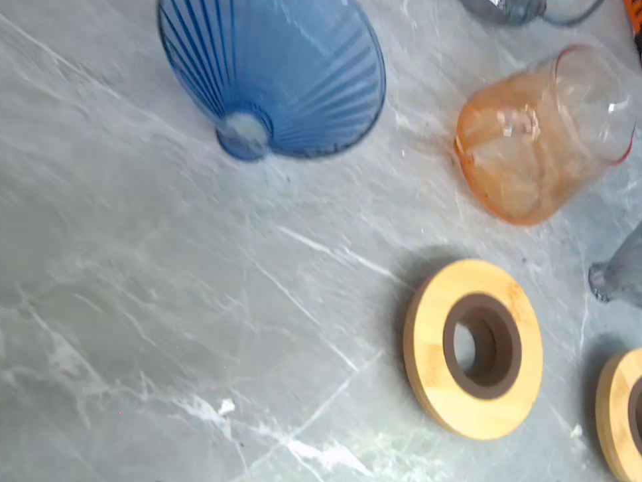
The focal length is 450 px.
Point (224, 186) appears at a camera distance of 10 inches.
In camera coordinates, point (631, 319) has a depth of 14 inches.
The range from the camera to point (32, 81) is 9 inches.
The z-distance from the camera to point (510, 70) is 15 inches.
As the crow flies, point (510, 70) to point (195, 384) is 13 inches.
